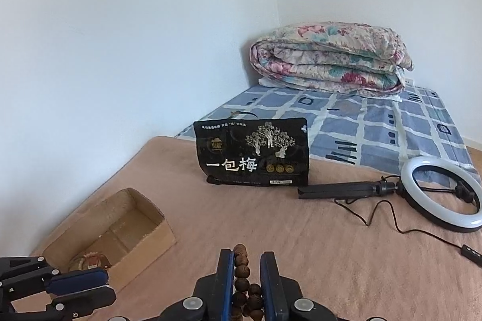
Operator: Which lies at the greater depth: the blue-and-white checked sheet at column 377, row 134 or the black snack bag at column 248, row 152?
Robot: blue-and-white checked sheet
Operator: how long the black snack bag at column 248, row 152 in real life
Use centimeters. Leave out the unit.
Robot: 24
Operator: the depth at the cardboard box at column 124, row 227 (centimeters)? Leave out the unit.
Robot: 47
